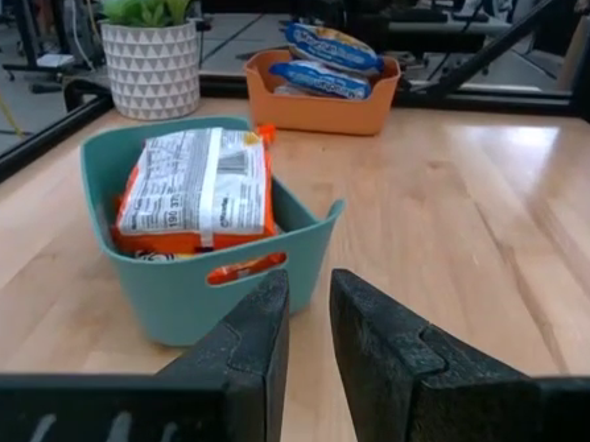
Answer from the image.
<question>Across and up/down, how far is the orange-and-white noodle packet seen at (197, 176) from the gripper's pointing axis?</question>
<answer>Left 6.4 cm, down 2.1 cm</answer>
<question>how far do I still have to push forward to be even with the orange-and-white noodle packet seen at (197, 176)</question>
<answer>20.6 cm</answer>
